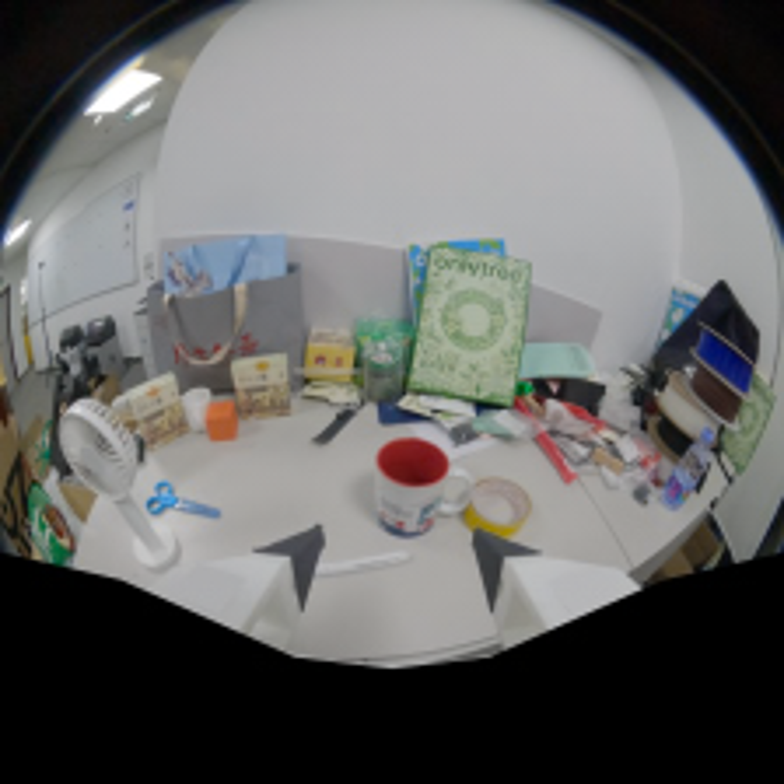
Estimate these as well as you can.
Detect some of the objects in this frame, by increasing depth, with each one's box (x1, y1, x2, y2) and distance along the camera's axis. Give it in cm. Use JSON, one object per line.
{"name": "blue scissors", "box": [147, 483, 220, 518], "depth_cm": 32.6}
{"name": "white mug", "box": [374, 438, 472, 536], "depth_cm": 38.2}
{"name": "yellow tape roll", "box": [466, 476, 532, 539], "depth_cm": 38.7}
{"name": "orange cube", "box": [206, 399, 238, 441], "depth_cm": 45.1}
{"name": "gray tote bag", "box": [147, 266, 308, 392], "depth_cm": 46.1}
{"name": "yellow box", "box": [231, 354, 290, 420], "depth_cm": 48.8}
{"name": "white mug", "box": [182, 388, 210, 430], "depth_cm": 49.5}
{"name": "black knife", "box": [312, 406, 360, 444], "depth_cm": 53.5}
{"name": "yellow box", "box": [304, 329, 357, 382], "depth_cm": 57.5}

